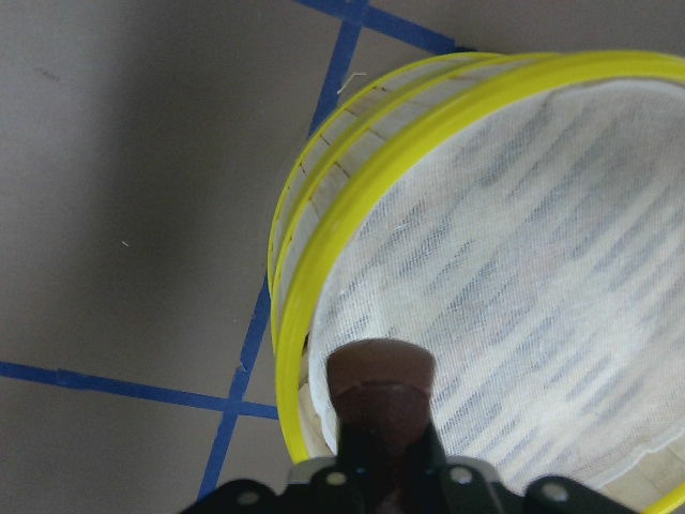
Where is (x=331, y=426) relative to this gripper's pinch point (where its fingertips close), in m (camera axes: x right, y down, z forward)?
(-0.018, 0.009, 0.034)

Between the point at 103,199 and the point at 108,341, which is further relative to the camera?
the point at 108,341

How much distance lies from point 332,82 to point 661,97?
0.483 feet

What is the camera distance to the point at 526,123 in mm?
185

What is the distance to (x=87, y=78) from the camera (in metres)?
0.236

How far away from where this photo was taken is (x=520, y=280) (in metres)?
0.213

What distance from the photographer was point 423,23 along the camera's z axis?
9.92 inches

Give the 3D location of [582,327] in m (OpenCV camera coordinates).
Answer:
(0.108, 0.033, 0.227)

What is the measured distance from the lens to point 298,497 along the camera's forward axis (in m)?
0.111

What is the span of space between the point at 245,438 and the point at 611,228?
0.816ft

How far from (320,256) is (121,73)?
0.155 meters

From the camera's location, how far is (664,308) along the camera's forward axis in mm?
231

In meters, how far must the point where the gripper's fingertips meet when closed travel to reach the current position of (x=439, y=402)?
0.076

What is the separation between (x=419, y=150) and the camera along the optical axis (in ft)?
0.496

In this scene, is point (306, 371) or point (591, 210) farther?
point (591, 210)

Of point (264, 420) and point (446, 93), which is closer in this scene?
point (446, 93)

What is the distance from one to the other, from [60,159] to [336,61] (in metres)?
0.147

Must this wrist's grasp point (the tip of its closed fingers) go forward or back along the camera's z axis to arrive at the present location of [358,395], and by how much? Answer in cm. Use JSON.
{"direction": "back", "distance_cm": 2.5}

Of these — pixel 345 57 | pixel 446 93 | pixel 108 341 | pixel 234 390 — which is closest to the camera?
pixel 446 93

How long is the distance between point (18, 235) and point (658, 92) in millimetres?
295

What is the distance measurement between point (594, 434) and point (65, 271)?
0.954ft

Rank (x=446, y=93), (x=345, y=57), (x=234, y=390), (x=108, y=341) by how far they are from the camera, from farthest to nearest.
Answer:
(x=234, y=390) > (x=108, y=341) > (x=345, y=57) > (x=446, y=93)

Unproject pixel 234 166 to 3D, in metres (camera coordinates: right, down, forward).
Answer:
(-0.059, -0.047, 0.262)

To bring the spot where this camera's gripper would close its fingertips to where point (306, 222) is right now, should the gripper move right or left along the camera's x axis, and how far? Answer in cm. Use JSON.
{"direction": "left", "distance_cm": 2.6}

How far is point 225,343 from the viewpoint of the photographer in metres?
0.298

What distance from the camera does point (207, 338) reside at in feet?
0.966

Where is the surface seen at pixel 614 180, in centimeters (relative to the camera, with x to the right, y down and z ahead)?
(11.0, -3.1, 20.3)
